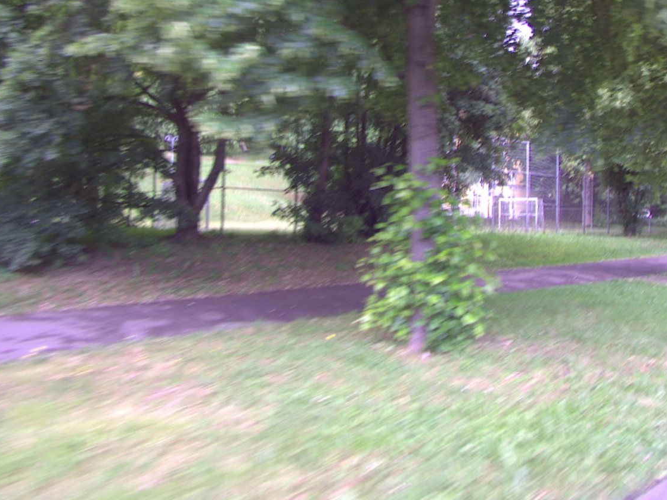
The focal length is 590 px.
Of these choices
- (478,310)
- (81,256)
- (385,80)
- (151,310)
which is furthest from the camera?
(81,256)

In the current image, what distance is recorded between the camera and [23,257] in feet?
34.3

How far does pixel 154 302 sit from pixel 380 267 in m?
4.47

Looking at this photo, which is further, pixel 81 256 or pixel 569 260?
pixel 569 260

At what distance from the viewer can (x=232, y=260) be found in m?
12.8

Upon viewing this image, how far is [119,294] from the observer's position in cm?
1011

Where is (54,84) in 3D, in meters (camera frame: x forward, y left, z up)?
(10.34, 4.79, 2.74)

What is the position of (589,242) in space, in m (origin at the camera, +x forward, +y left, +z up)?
(21.31, -9.45, 0.25)

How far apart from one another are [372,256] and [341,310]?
7.90ft

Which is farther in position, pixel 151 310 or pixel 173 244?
pixel 173 244

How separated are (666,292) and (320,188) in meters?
8.83

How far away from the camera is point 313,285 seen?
11575mm

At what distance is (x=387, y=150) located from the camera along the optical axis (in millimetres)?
17872

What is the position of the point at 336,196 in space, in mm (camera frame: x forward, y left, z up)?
(15102, -99, 1306)

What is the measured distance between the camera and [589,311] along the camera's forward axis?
7.99 metres

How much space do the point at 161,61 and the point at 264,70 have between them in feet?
2.62

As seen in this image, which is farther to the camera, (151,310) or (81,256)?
(81,256)

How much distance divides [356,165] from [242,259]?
4166mm

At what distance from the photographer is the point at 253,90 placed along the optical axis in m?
4.86

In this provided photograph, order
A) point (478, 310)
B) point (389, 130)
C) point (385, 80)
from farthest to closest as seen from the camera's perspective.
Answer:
1. point (389, 130)
2. point (478, 310)
3. point (385, 80)

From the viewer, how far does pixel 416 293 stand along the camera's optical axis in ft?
20.2

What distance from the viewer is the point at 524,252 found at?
722 inches

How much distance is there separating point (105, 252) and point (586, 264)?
1261 cm
